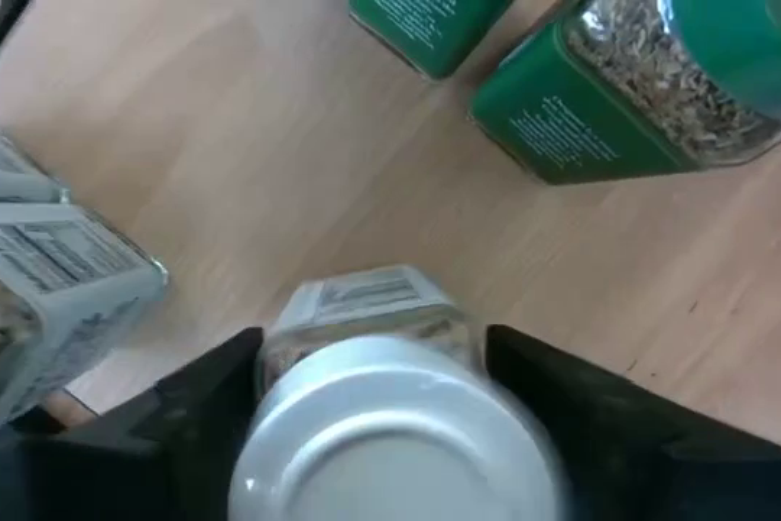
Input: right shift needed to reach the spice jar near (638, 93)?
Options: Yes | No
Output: Yes
